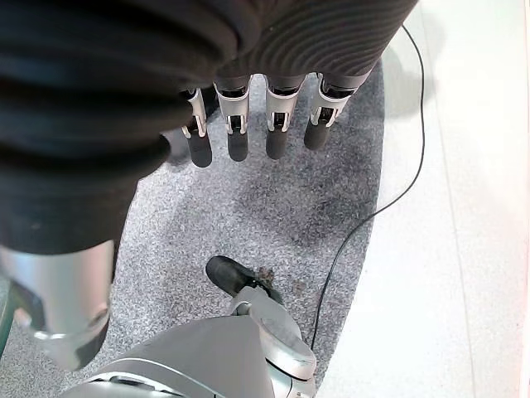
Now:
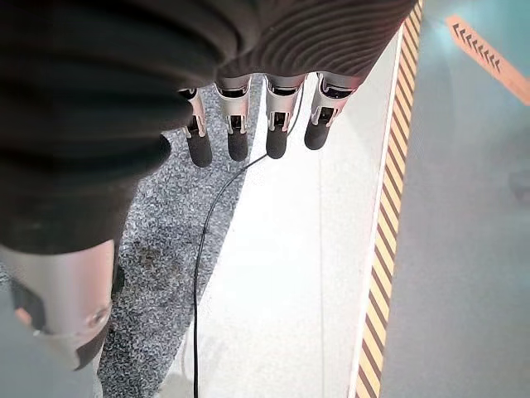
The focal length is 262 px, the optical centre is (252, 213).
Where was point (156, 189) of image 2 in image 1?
[302, 234]
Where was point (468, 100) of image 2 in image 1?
out of view
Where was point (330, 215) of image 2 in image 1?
[470, 259]
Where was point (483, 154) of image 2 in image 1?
out of view
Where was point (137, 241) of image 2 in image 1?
[289, 276]
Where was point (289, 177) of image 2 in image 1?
[418, 221]
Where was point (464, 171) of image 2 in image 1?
out of view
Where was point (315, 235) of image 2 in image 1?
[456, 280]
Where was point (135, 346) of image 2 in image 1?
hidden
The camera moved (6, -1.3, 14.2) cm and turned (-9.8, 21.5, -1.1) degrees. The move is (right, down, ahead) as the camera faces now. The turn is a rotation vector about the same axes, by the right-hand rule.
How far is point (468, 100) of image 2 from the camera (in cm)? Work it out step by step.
Match in image 1: out of view, so can't triangulate
Depth: about 108.2 cm
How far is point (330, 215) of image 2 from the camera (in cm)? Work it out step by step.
Match in image 1: (470, 259)
Lens distortion: small
Without the rotation = (470, 259) rotated by (9.8, -21.5, 1.1) degrees = (336, 211)
Shift in x = 336 - 330 = 6 px, too small to triangulate
Depth: about 74.0 cm
